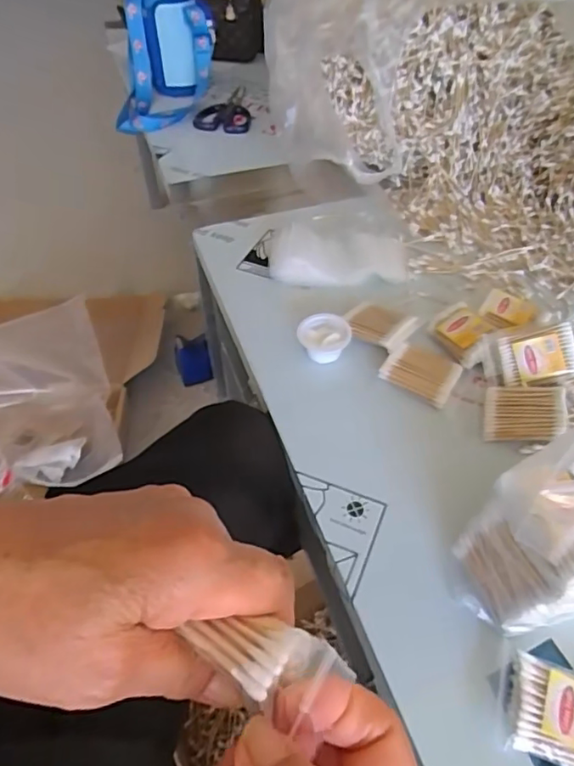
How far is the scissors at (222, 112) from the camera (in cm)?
95.5
